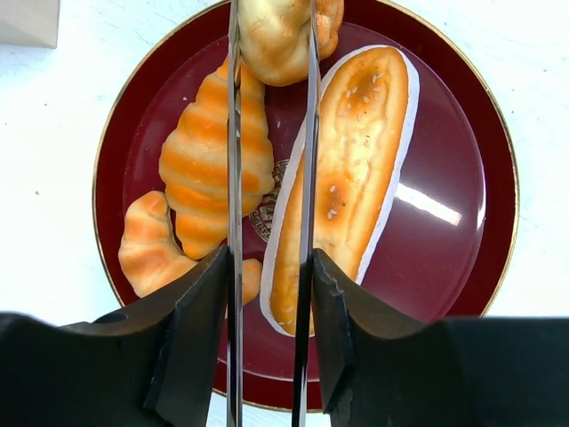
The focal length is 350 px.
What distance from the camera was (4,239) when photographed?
1.005 ft

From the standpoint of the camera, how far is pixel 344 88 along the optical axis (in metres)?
0.21

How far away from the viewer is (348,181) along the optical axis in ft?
0.72

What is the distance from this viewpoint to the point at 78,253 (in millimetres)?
298

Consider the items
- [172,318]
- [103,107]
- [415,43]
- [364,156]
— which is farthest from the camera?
[103,107]

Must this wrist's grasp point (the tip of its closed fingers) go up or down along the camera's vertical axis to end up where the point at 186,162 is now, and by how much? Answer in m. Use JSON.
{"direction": "up", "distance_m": 0.054}

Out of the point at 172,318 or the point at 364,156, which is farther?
the point at 364,156

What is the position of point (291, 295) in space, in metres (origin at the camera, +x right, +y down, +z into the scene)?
(0.004, 0.051, 0.233)

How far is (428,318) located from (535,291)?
0.260ft

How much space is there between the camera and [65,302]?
302mm

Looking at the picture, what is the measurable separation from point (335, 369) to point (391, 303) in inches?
8.32

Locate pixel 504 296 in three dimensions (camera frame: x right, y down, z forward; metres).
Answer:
(0.163, 0.058, 0.256)

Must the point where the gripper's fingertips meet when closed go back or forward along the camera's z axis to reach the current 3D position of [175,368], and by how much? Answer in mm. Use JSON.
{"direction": "back", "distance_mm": 78}

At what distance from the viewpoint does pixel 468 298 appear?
9.83 inches

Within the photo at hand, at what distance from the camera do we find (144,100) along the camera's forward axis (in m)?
0.27

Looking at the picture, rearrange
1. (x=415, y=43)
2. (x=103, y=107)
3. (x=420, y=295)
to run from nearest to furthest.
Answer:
(x=415, y=43), (x=420, y=295), (x=103, y=107)

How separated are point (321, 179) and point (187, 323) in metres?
0.15

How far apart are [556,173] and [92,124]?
36.1 cm

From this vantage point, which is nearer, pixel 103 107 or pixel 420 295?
pixel 420 295

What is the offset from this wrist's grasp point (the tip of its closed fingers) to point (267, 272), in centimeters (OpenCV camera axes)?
(-0.6, 2.1, 9.4)

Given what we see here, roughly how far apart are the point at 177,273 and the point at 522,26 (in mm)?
301

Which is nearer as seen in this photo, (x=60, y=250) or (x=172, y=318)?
(x=172, y=318)

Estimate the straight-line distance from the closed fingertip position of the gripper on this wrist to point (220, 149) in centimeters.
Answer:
10.4

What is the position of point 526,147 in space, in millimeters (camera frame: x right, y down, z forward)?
(174, -51, 247)

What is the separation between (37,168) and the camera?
29.7 cm

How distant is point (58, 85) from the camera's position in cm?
28.9

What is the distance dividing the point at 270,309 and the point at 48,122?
24.5 cm
